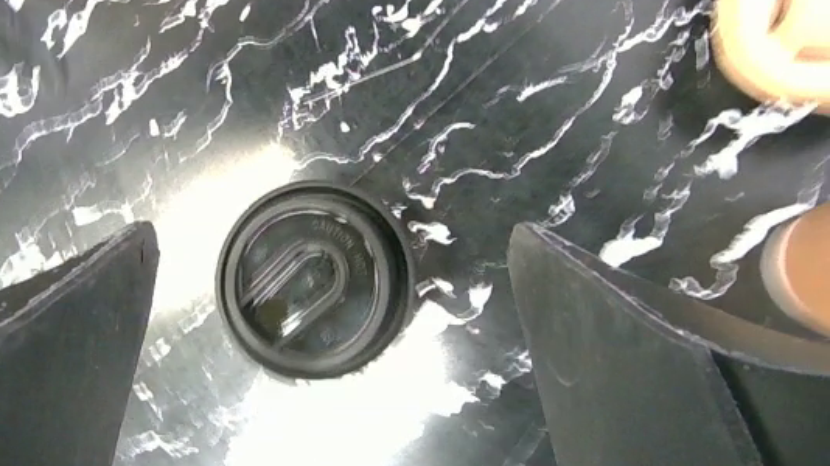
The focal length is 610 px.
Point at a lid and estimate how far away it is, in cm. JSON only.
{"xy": [317, 289], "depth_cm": 25.3}
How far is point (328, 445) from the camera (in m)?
0.340
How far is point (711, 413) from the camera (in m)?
0.069
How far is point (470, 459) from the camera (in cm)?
32.3
